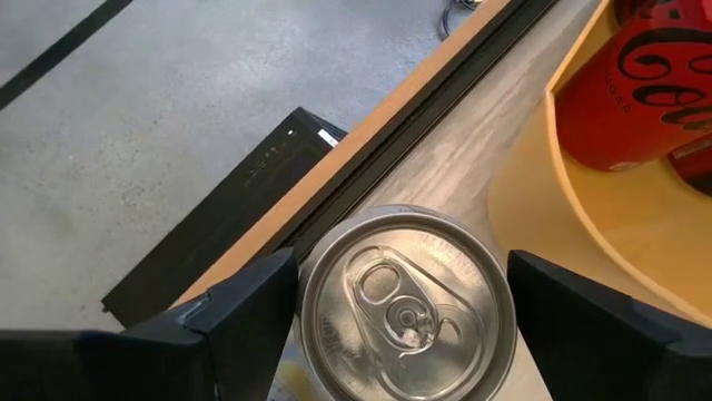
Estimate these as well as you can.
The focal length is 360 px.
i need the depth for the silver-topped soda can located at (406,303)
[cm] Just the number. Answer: 9.5
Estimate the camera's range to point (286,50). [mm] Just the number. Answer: 1182
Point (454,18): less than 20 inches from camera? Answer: no
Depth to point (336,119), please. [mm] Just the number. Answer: 1120
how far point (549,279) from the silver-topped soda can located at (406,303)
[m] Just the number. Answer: 0.035
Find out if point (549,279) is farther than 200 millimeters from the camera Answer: no
